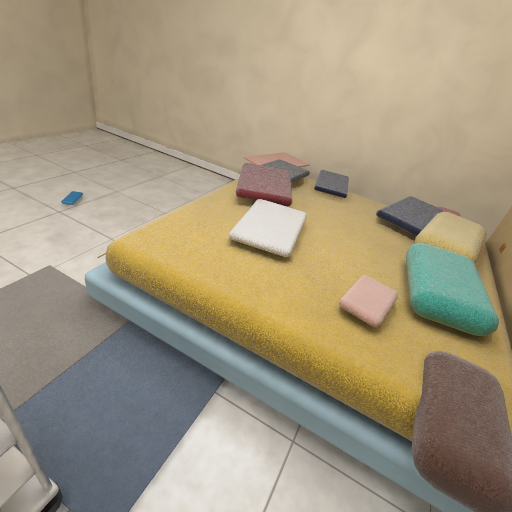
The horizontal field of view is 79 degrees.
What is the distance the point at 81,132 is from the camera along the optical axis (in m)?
4.24

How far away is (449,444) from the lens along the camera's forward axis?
94.9cm

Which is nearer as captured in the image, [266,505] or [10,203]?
[266,505]

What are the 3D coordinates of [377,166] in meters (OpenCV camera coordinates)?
(1.158, -0.853, 2.964)

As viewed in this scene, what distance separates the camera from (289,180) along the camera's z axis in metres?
2.40

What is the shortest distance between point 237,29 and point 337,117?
129.5cm

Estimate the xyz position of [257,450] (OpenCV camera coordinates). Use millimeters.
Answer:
(7, 850, 1358)

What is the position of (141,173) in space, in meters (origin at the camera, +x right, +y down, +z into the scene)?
(-1.286, -0.926, 3.491)

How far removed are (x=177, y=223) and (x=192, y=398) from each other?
952 millimetres

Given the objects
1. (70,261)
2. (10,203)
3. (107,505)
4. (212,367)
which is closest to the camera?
(107,505)

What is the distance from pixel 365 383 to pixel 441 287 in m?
0.64

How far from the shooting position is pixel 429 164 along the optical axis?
108.56 inches

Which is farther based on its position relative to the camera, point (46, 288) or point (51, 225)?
point (51, 225)

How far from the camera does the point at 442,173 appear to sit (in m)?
2.74

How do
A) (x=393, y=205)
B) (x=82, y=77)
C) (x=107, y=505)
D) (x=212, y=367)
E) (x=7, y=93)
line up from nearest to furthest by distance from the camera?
(x=107, y=505) → (x=212, y=367) → (x=393, y=205) → (x=7, y=93) → (x=82, y=77)

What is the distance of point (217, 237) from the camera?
70.21 inches

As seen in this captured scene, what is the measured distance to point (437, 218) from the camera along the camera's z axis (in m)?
2.17

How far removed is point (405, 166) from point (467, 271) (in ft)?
5.05

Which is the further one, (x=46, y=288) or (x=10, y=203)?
(x=10, y=203)

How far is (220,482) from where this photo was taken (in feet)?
4.07

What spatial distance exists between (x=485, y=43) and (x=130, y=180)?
3.26 m

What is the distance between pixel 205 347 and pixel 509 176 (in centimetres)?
276.0

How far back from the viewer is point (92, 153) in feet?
12.18
